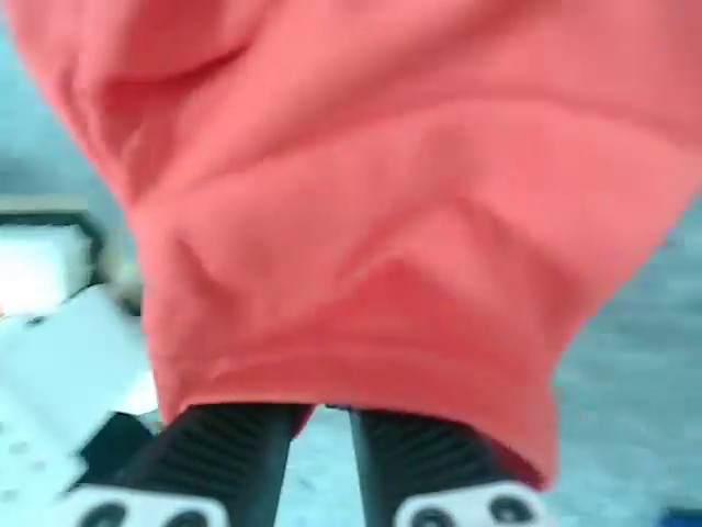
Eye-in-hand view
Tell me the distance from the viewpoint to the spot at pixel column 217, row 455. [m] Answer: 0.088 meters
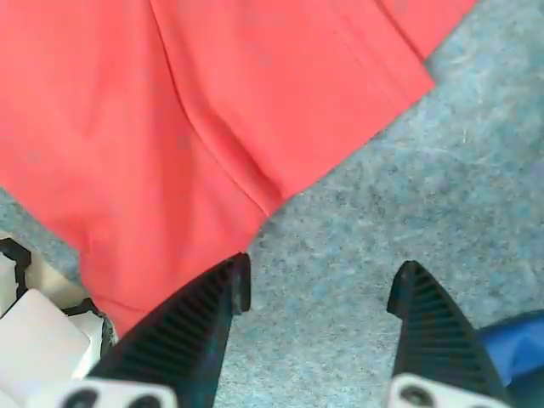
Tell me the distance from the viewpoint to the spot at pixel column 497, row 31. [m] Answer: 0.157 meters
